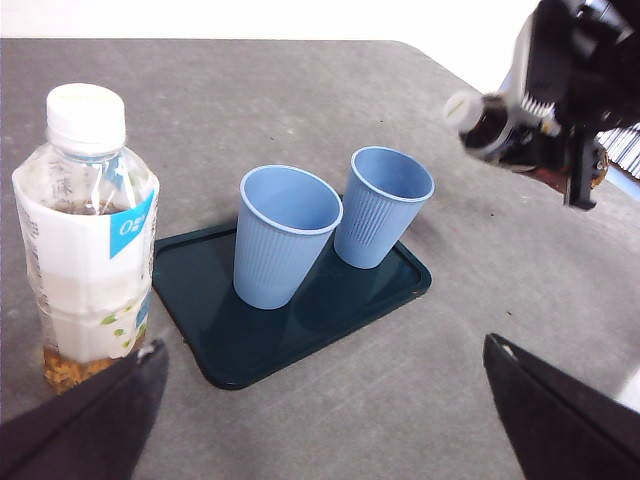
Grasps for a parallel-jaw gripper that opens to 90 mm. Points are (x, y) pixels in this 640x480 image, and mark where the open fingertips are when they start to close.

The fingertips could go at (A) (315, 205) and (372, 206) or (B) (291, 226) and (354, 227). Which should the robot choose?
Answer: B

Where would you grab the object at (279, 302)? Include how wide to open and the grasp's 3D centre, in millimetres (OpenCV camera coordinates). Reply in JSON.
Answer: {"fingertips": [[231, 207], [336, 243]], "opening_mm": 90, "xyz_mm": [-35, -12, 370]}

